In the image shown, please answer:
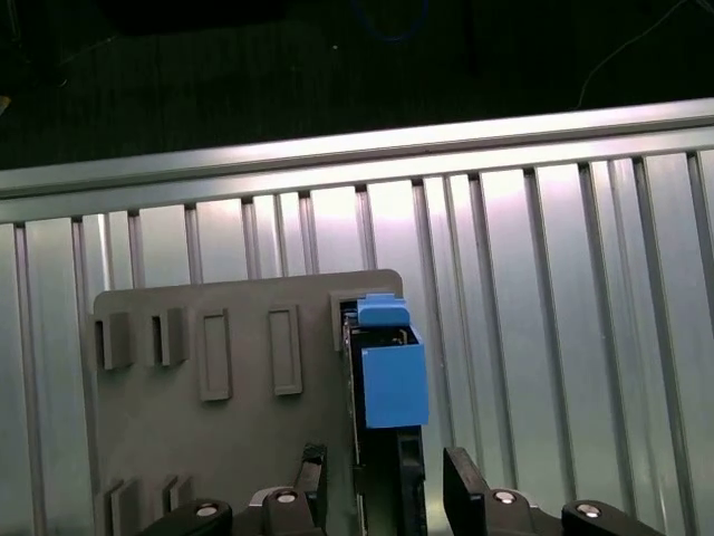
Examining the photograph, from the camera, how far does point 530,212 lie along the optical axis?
1.020 feet

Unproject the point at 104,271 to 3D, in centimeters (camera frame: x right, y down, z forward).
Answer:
(-17.3, -0.1, 30.0)

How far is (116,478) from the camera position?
287 millimetres

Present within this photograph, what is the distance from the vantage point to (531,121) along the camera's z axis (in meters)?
0.310

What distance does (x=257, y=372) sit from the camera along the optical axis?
0.291 m

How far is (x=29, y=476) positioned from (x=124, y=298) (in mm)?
135

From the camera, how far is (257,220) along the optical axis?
0.305 m

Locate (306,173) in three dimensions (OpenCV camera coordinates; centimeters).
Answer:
(-3.6, -6.9, 30.7)

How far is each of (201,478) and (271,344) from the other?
0.329ft

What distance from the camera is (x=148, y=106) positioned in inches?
43.36

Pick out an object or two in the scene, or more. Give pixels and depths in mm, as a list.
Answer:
- disk (391, 374): 144 mm
- fixture plate (224, 448): 289 mm

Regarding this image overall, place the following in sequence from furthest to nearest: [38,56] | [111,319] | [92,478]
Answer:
[38,56] → [92,478] → [111,319]

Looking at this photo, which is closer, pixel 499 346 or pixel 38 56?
pixel 499 346

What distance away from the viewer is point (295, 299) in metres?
0.293

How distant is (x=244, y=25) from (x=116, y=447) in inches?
44.26

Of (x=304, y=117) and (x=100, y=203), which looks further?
(x=304, y=117)

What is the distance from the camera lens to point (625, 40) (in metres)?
1.144

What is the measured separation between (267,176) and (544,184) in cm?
19.5
